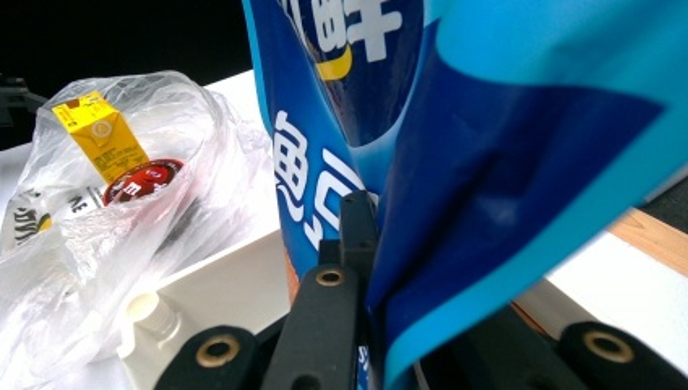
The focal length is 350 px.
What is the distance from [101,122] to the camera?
29.3 centimetres

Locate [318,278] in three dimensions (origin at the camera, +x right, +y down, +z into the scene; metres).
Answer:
(-0.005, 0.017, 0.073)

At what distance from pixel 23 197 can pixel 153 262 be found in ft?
0.760

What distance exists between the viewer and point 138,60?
1.869ft

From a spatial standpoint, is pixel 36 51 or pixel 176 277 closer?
pixel 176 277

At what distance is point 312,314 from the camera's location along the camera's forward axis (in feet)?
0.207

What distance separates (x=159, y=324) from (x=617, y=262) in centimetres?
31.4

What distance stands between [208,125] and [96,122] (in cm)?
11.9

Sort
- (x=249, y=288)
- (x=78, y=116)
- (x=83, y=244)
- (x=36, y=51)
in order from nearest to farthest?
(x=83, y=244), (x=249, y=288), (x=78, y=116), (x=36, y=51)

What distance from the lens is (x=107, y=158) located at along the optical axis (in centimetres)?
31.0

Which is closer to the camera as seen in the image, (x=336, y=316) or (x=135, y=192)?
(x=336, y=316)

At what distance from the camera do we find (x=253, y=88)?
0.543 meters

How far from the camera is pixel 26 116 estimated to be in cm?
47.5

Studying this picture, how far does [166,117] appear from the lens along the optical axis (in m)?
0.393

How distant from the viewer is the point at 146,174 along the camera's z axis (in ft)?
0.907

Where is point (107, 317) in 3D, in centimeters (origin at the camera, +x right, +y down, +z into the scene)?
(-13.6, 7.1, 20.3)

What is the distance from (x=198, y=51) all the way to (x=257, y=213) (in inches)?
17.59

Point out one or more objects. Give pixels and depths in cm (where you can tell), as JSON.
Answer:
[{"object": "blue bag", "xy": [487, 163]}, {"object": "tray", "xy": [219, 293], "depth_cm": 21.4}, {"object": "plastic bag", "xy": [98, 268], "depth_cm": 18.9}, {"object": "carton", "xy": [101, 135], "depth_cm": 29.7}]
